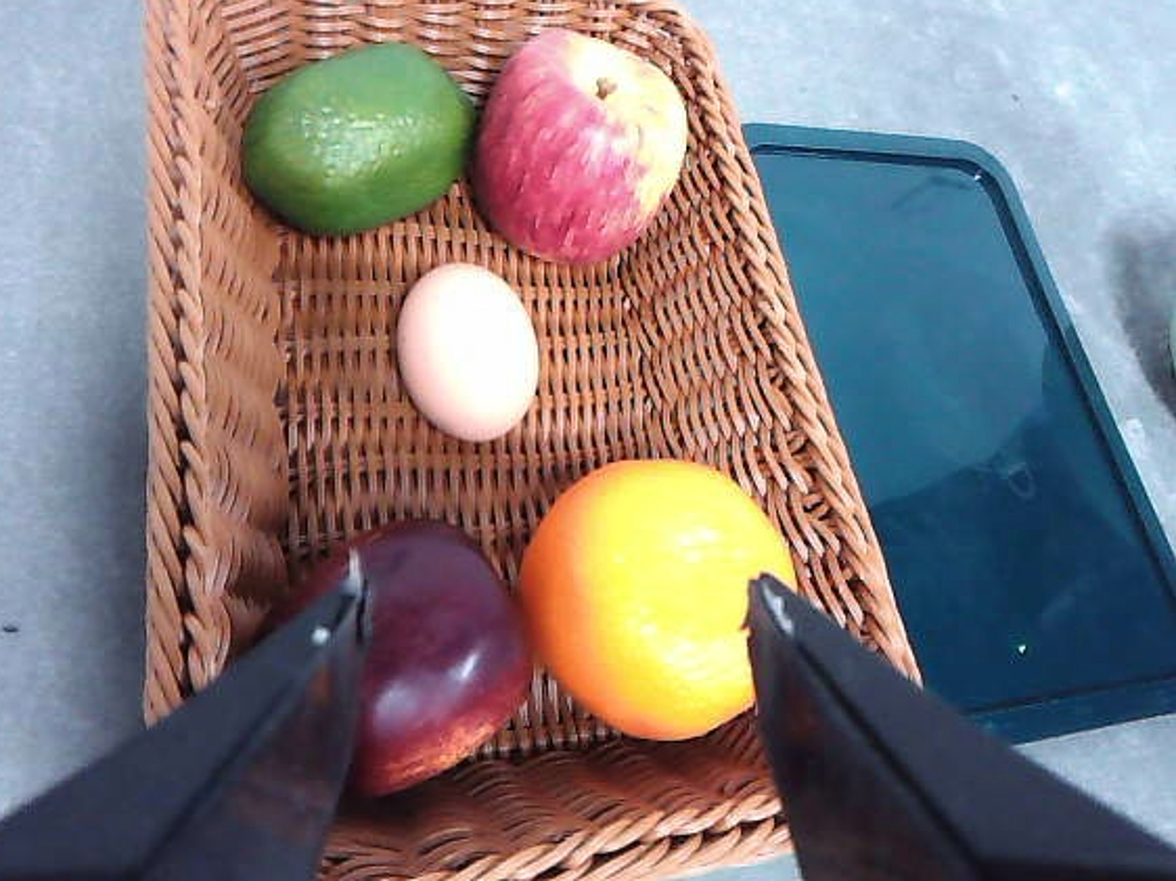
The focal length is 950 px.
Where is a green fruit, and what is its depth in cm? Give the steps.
Location: (356, 139)
Edge pixels: (248, 179), (468, 100)
Span in pixels = √((468 − 248)² + (179 − 100)²) = 234 px
Physical span ≈ 7.7 cm
Distance = focal length × physical span ÷ span in pixels = 950 × 7.7 ÷ 234 = 31.3 cm
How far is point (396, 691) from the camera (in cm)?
21.8
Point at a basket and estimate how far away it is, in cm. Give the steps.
Location: (291, 442)
Edge pixels: (148, 323), (790, 286)
Span in pixels = √((790 − 148)² + (323 − 286)²) = 643 px
Physical span ≈ 19.9 cm
Distance = focal length × physical span ÷ span in pixels = 950 × 19.9 ÷ 643 = 29.4 cm
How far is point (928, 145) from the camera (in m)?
0.47
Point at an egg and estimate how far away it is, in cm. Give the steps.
Location: (467, 352)
Edge pixels: (467, 264), (467, 440)
Span in pixels = 440 − 264 = 176 px
Physical span ≈ 5.7 cm
Distance = focal length × physical span ÷ span in pixels = 950 × 5.7 ÷ 176 = 30.8 cm
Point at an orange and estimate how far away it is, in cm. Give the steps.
Location: (639, 561)
Edge pixels: (605, 718), (698, 464)
Span in pixels = √((698 − 605)² + (718 − 464)²) = 270 px
Physical span ≈ 7.4 cm
Distance = focal length × physical span ÷ span in pixels = 950 × 7.4 ÷ 270 = 26.0 cm
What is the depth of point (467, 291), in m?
0.30
